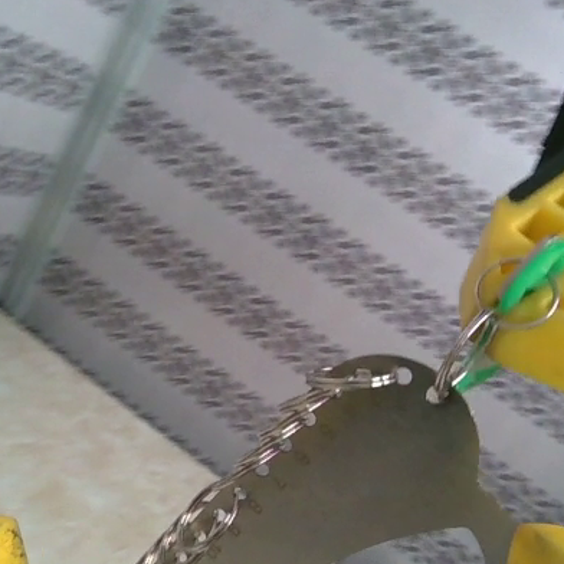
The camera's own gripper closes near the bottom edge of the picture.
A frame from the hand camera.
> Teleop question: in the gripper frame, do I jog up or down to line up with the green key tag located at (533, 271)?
Up
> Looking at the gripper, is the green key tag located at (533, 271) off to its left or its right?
Right
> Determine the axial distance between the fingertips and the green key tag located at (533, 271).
56 millimetres
